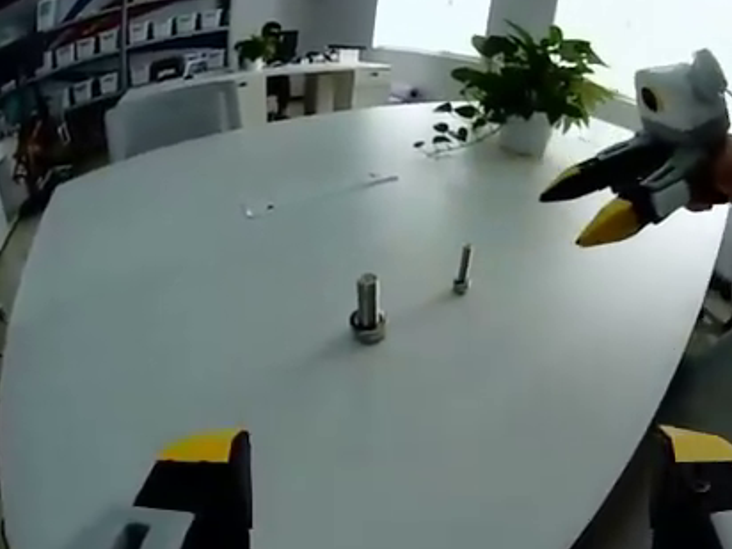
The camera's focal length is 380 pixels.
1. How much farther into the scene does point column 640, row 441 lie than point column 473, row 542?
about 4.3 cm
2. Point column 494, row 485 vs the large bolt at column 366, row 310: is the first one farther from the camera?
no
3. How far does the camera sit from point column 187, row 317?
about 38.2 cm
4. which one closer to camera, point column 676, row 333 or point column 221, row 231?
point column 676, row 333
5. depth from camera for point column 587, row 315
about 38.0 cm
6. How much distance lies between point column 676, row 333 and point column 640, row 441, point to point?
about 19.3 cm
